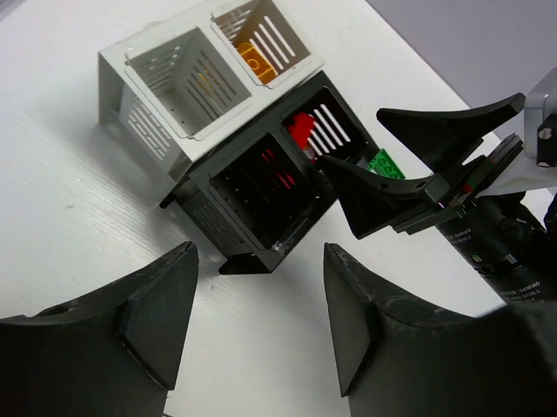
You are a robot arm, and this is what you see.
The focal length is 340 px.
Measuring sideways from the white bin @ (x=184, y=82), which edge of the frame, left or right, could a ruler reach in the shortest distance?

left

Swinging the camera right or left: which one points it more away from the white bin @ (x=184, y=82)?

right

